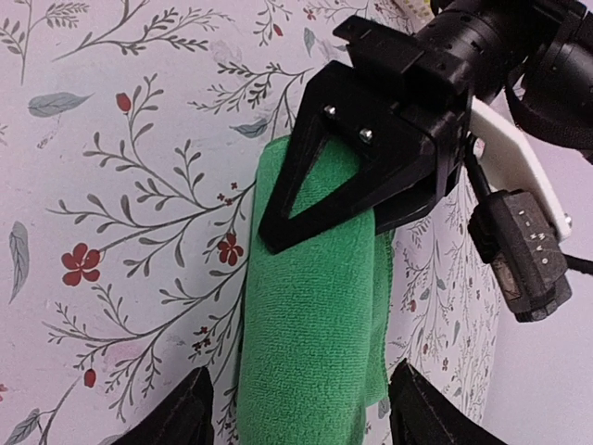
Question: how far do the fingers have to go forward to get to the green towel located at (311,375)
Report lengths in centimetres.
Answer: 1.3

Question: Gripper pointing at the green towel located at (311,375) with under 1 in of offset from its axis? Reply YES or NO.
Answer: YES

